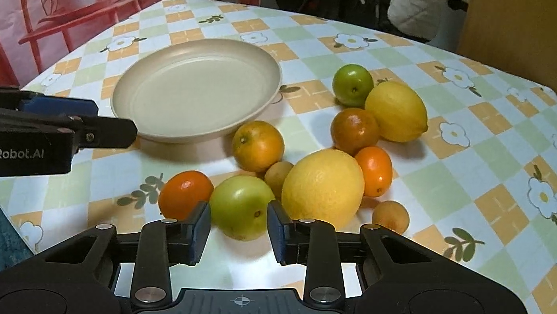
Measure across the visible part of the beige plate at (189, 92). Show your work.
Actual span ≈ 19.5 cm
Edge pixels: (112, 111), (279, 70)
Span in pixels = √((279 − 112)² + (111 − 70)²) = 172 px
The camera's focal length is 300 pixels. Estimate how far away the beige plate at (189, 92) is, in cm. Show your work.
Distance from the camera = focal length × actual span ÷ span in pixels = 300 × 19.5 ÷ 172 = 34.0 cm
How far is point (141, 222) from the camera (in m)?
0.236
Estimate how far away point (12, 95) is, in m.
0.150
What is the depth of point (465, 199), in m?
0.218
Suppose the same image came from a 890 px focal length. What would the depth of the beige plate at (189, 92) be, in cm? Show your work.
Distance from the camera = focal length × actual span ÷ span in pixels = 890 × 19.5 ÷ 172 = 100.9 cm
